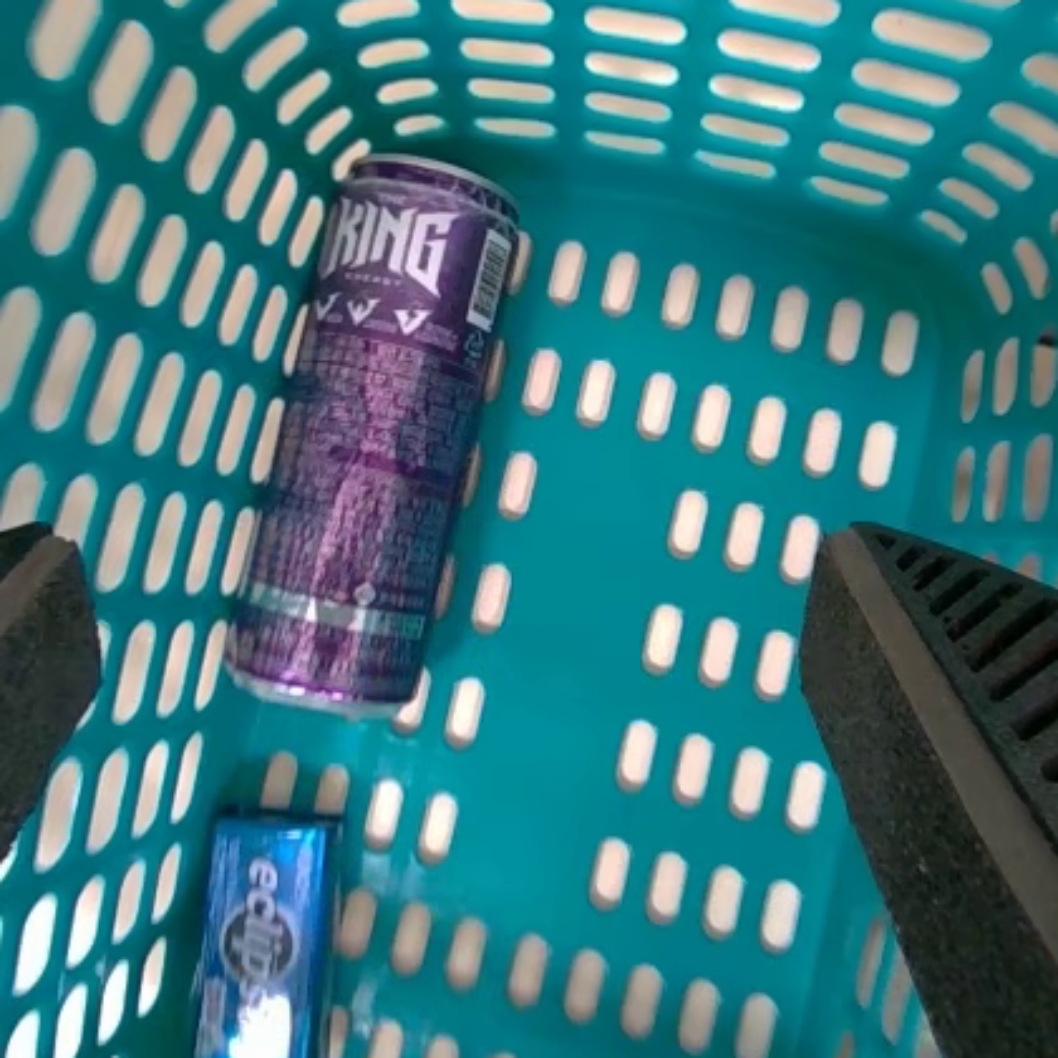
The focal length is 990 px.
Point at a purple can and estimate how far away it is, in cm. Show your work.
Position in the image: (369, 434)
Opposite edges: (313, 706), (441, 161)
Apparent size = √((441 - 313)² + (706 - 161)²) = 560 px
True size ≈ 15.3 cm
Distance from the camera = focal length · true size / apparent size = 990 · 15.3 / 560 = 27.0 cm
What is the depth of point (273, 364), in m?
0.29
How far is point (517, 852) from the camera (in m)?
0.31
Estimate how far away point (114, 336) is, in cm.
21.6
